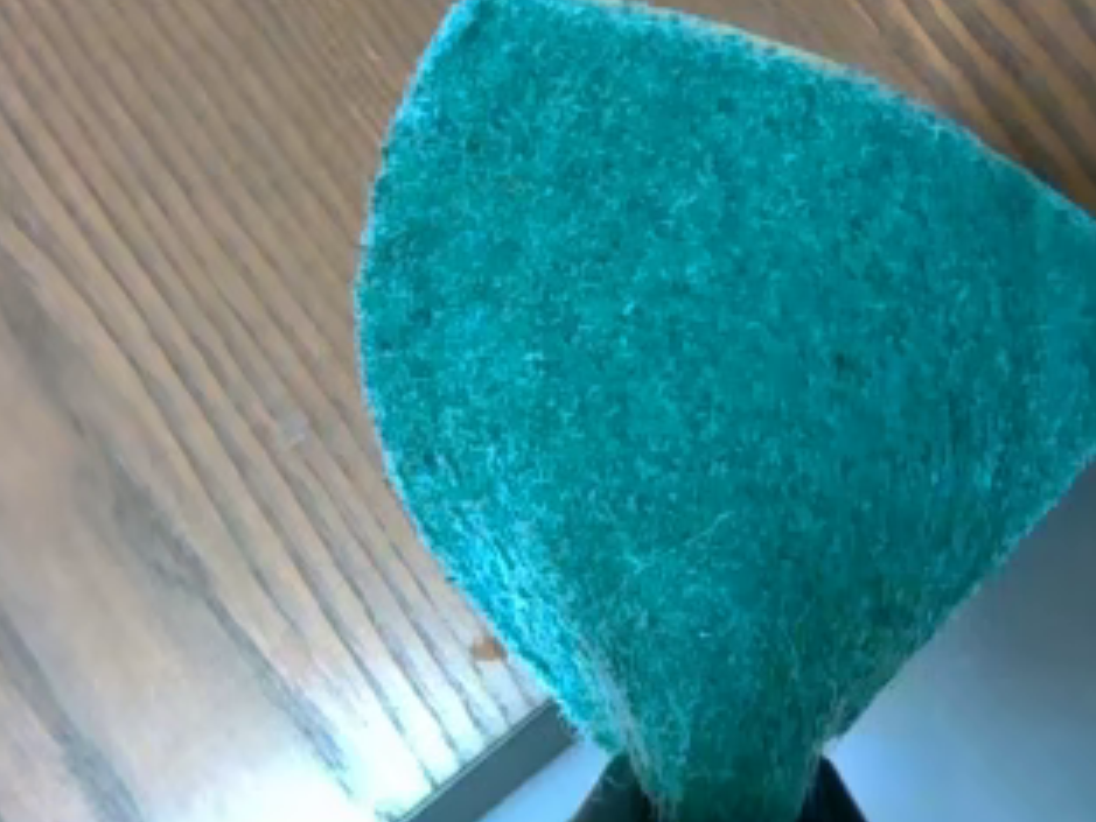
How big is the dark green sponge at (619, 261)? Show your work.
True span ≈ 6.0 cm
Opposite edges: (420, 65), (961, 598)
Apparent span = √((961 − 420)² + (598 − 65)²) = 759 px
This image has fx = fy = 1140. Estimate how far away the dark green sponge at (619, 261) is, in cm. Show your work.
Depth = focal length × true span ÷ apparent span = 1140 × 6.0 ÷ 759 = 9.0 cm
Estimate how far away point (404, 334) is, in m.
0.087
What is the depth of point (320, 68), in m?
0.254
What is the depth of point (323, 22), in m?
0.255
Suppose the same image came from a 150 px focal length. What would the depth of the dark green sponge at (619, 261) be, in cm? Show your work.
Depth = focal length × true span ÷ apparent span = 150 × 6.0 ÷ 759 = 1.2 cm
